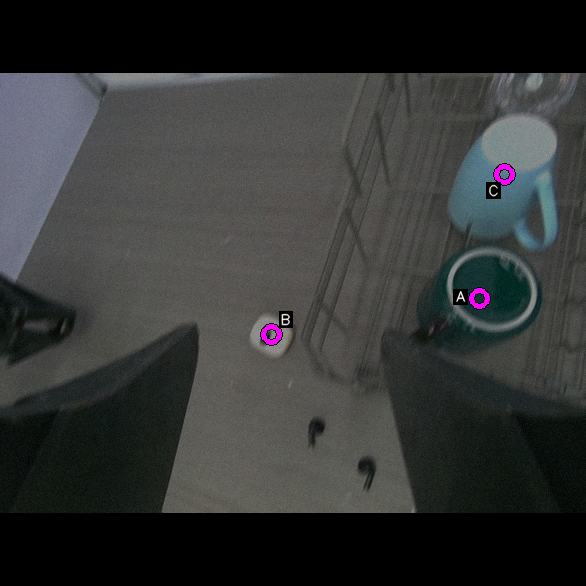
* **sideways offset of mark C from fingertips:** Right 18.2 cm.
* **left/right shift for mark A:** Right 15.3 cm.
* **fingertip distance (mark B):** 30.1 cm.
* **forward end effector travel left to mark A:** 10.2 cm.
